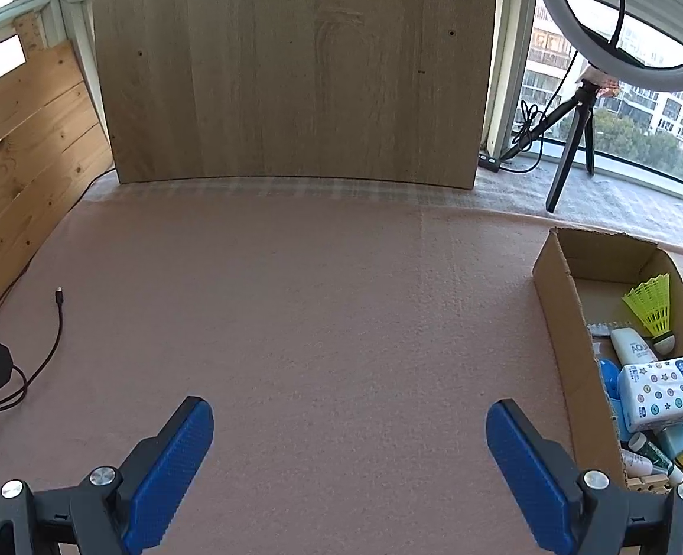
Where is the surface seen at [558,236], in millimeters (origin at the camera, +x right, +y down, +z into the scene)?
(216, -44, 316)

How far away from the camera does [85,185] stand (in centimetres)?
51.7

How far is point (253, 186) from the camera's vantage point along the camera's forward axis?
0.477 metres

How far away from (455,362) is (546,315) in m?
0.110

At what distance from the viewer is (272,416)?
26.3cm

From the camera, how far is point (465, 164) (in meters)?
0.442

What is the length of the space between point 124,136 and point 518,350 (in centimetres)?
60.1

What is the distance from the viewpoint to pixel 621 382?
0.224 metres

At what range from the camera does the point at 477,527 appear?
0.197m

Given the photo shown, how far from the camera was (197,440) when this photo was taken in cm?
9.3

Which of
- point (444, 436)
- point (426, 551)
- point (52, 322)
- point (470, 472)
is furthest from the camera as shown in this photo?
point (52, 322)

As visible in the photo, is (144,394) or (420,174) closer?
(144,394)

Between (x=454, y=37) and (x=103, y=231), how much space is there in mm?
524

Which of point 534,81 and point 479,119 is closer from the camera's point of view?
point 479,119

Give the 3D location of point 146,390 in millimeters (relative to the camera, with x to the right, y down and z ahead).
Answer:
(-173, 97, 277)

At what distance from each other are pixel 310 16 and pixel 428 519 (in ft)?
1.679

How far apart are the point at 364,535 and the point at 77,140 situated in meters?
0.691

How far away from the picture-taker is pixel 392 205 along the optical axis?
43.5 centimetres

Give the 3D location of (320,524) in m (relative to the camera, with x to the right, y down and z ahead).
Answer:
(-0.015, 0.167, 0.207)

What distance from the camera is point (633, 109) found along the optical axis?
0.459 meters

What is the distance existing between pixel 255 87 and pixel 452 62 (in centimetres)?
24.6

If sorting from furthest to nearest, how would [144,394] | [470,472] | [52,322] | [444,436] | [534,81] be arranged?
[534,81] > [52,322] > [144,394] > [444,436] > [470,472]

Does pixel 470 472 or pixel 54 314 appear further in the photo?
pixel 54 314
